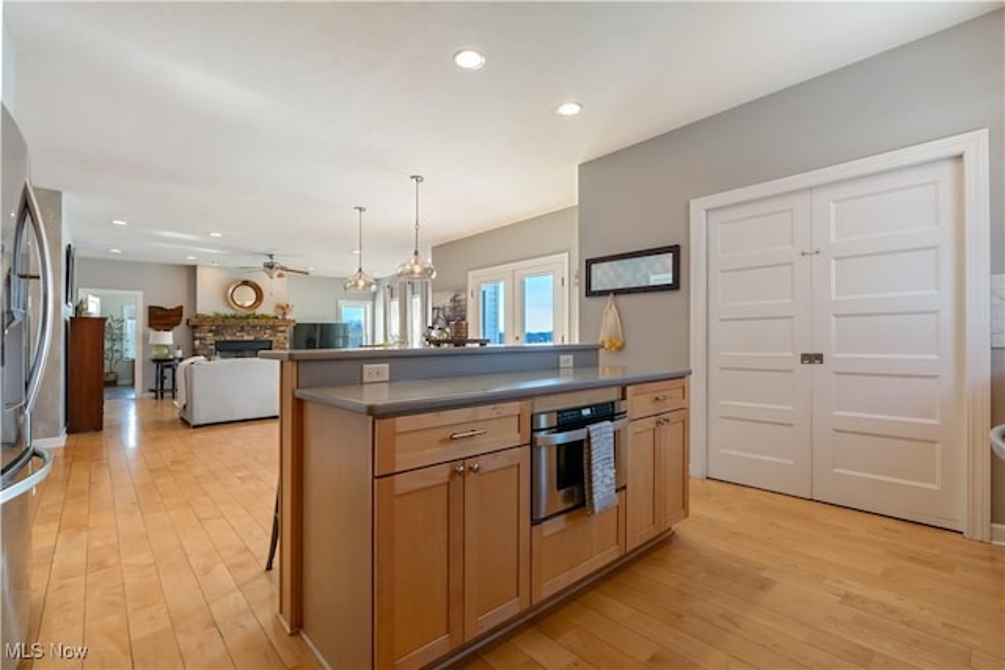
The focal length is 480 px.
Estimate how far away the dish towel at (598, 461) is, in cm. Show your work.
Opposite edges: (599, 422), (600, 513)
True span: about 37.1 cm
Apparent span = sqrt((600 - 599)^2 + (513 - 422)^2) = 91 px
Depth = focal length * true span / apparent span = 480 * 37.1 / 91 = 195.7 cm
